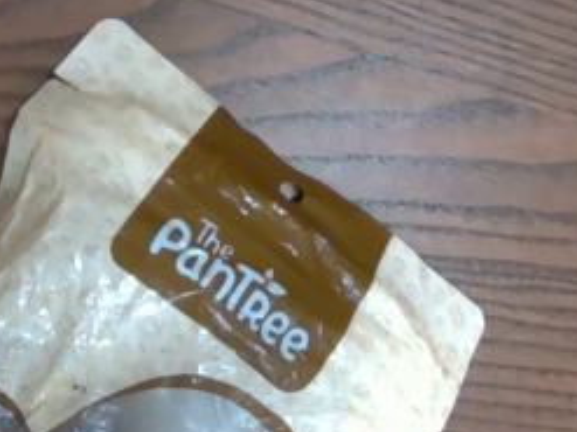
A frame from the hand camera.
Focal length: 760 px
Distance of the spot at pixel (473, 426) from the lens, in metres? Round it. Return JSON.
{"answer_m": 0.26}
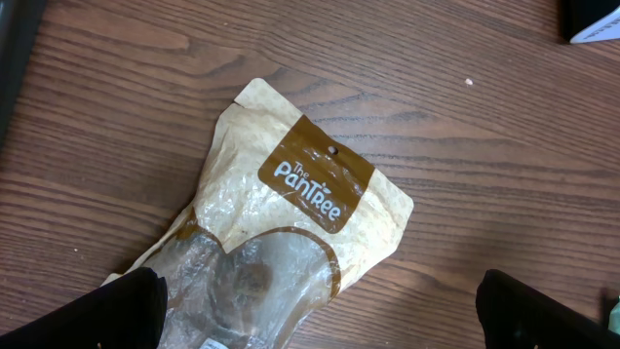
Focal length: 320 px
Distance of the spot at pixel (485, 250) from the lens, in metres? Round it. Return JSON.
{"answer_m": 0.26}
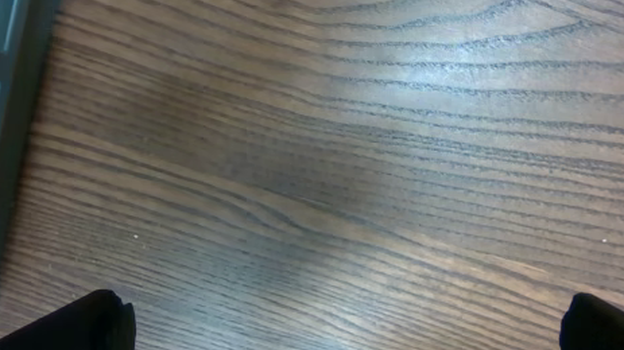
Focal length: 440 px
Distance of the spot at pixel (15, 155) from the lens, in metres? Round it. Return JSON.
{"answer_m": 0.21}
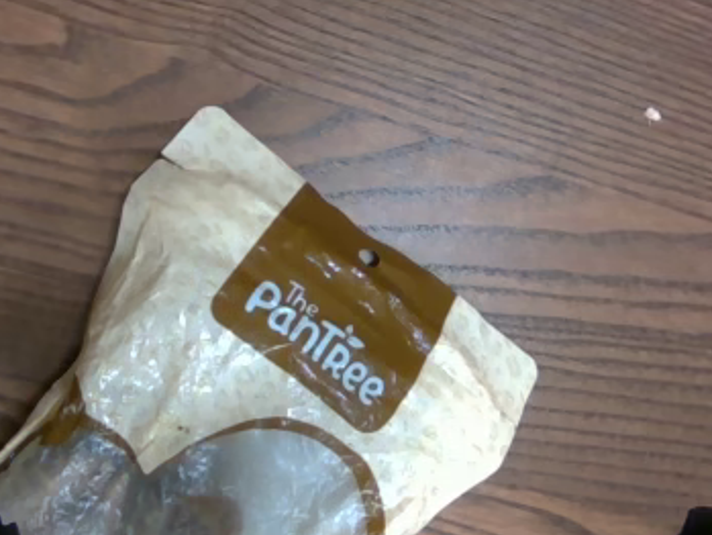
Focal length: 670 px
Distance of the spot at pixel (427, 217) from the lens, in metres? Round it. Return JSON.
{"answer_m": 0.25}
